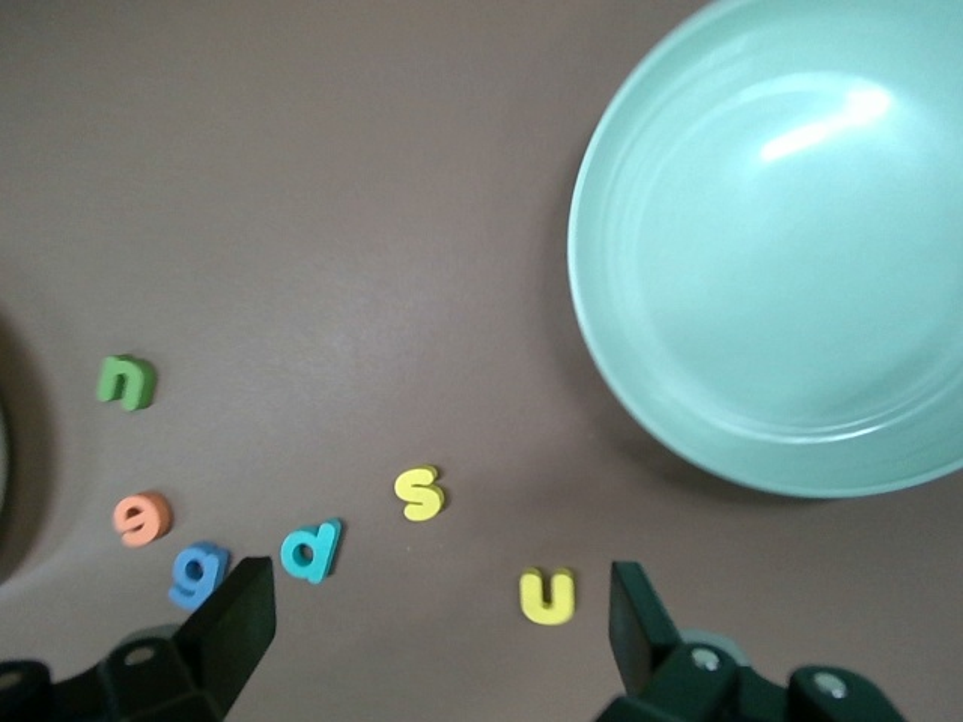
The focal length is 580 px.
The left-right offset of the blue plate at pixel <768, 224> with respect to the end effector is 0.130 m to the right.
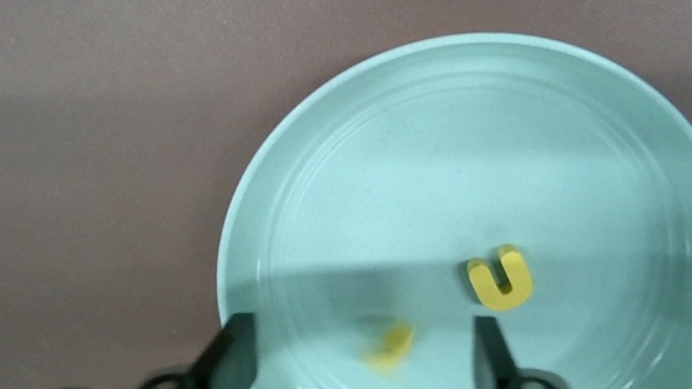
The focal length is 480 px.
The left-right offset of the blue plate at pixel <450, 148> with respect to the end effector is 0.031 m to the right.
